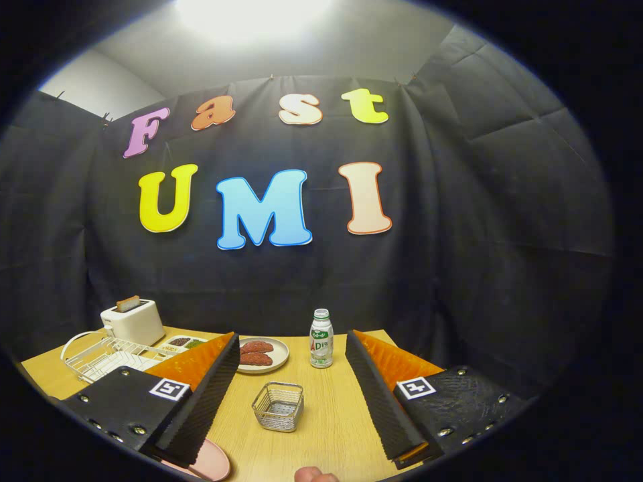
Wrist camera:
Operator: What distance separates the toaster at <134, 321> from the bottle at <321, 339>? Roughly is fine. Spell it out.
Robot: fifty-eight centimetres
Operator: Which has the larger distance to the camera, the spot at <202, 197> or the toaster at <134, 321>?
Robot: the spot at <202, 197>
Operator: How much is the distance from the spot at <202, 197> to the spot at <262, 124>? Roughly is fine. Spell it out.
Robot: forty-two centimetres
Operator: i need the depth for the bottle at <321, 339>
Roughly is fine. Spell it out.
Robot: forty-nine centimetres
Operator: Report the depth value at the spot at <331, 114>. Roughly is fine. Spell it out.
Robot: seventy-eight centimetres
Operator: From this vantage point, how far off is the spot at <275, 132>? Roughly is fine. Spell it out.
Robot: seventy-six centimetres
Operator: The spot at <211, 174> — depth? Roughly is fine. Spell it out.
Robot: seventy-four centimetres
